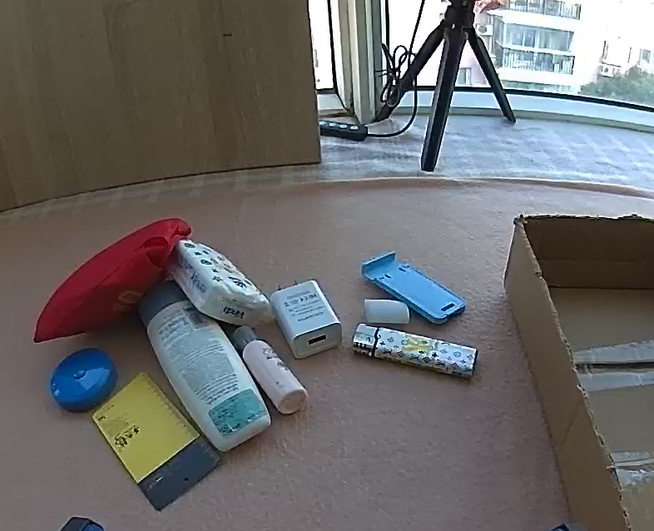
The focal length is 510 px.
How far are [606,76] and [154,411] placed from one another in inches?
28.23

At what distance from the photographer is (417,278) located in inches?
15.09

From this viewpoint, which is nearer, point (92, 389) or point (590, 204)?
point (92, 389)

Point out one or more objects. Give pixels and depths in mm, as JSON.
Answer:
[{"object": "patterned stick", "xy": [415, 349], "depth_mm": 323}, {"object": "light blue holder", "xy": [411, 286], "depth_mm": 373}, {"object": "small pink tube", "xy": [271, 371], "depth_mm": 307}, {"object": "yellow ruler card", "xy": [153, 438], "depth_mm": 292}, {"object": "white bottle", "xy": [200, 369], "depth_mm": 304}, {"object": "tissue pack", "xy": [215, 282], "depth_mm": 326}]

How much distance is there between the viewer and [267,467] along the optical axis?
275 mm

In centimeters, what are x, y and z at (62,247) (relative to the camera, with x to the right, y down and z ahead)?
(-26.7, -2.9, 47.8)

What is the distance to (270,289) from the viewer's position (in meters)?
0.394

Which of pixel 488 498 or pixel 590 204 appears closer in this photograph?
pixel 488 498

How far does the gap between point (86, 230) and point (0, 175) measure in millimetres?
184

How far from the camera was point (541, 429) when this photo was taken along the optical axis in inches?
11.03

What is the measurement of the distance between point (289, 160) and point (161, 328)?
277 mm

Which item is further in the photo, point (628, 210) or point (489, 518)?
point (628, 210)

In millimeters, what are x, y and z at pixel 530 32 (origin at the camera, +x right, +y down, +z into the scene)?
(269, -330, 614)

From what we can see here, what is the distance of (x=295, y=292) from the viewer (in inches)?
13.95

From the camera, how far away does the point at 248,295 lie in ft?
1.135

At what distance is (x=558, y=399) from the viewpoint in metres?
0.259

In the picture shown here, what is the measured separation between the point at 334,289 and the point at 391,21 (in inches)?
15.12

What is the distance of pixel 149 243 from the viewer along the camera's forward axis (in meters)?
0.335
